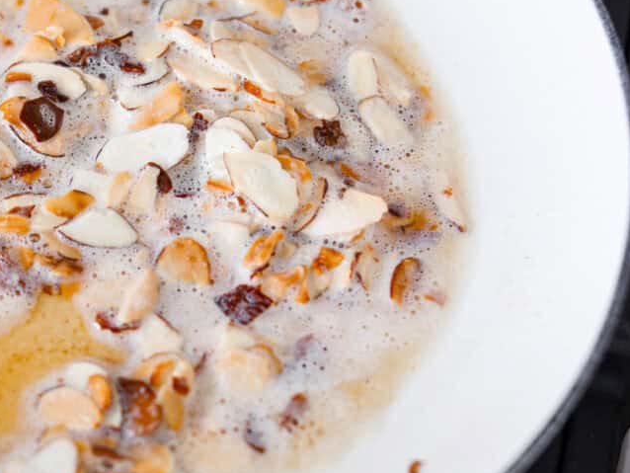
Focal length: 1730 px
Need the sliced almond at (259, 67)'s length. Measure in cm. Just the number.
2.2
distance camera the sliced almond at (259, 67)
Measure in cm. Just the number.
36.8
